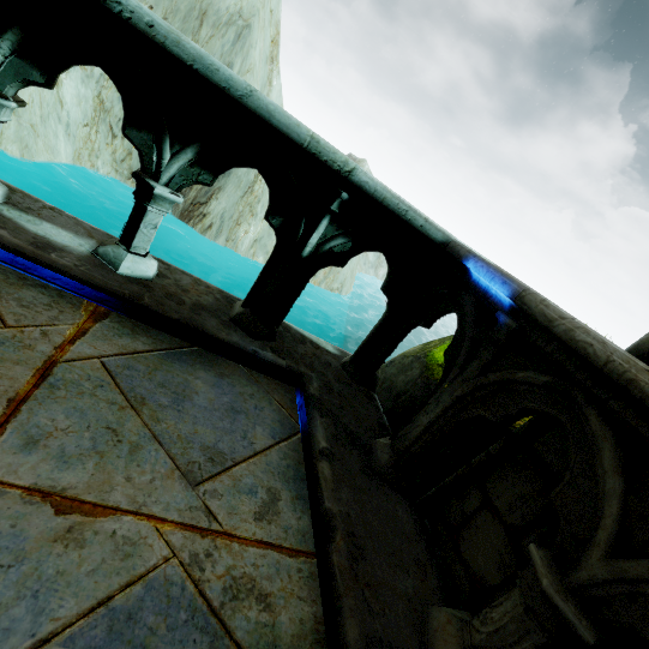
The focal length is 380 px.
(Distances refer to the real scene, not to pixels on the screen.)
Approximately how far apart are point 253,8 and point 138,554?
2545 cm

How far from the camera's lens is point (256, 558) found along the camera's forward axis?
1484 millimetres

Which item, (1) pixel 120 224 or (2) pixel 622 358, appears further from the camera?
(1) pixel 120 224

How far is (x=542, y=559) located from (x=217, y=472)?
133cm

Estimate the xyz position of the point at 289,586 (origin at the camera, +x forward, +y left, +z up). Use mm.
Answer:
(1470, 137, -1032)

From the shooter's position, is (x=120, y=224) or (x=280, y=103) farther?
(x=280, y=103)

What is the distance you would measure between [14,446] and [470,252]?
2.35 meters

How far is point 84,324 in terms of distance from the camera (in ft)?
6.58

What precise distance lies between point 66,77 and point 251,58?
28.6 ft

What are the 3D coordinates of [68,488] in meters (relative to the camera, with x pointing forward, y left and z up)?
(1.31, 0.88, -0.57)

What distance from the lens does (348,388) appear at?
2.87 meters

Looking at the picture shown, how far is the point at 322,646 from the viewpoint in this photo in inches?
53.2

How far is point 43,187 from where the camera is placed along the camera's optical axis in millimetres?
17016

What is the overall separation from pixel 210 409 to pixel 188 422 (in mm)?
174

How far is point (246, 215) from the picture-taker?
2127cm

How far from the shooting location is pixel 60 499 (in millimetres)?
1266

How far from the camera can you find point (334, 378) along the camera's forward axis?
9.38 ft

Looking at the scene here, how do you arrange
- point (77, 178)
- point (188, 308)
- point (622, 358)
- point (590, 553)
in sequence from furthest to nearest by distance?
point (77, 178) → point (188, 308) → point (622, 358) → point (590, 553)

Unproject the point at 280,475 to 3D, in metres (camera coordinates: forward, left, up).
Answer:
(1.92, 0.23, -0.77)

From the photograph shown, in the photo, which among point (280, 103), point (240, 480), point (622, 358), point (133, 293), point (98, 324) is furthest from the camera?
point (280, 103)

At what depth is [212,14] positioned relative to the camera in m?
19.6

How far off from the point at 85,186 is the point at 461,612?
22.8m
